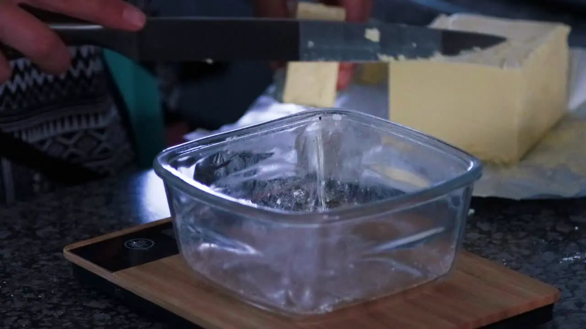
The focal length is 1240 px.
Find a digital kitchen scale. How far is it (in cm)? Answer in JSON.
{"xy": [207, 306], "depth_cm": 58.4}
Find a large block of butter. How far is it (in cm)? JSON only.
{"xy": [487, 87], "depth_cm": 81.9}
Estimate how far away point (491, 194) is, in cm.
76.2
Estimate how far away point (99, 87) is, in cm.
92.4
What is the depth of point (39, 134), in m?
0.89
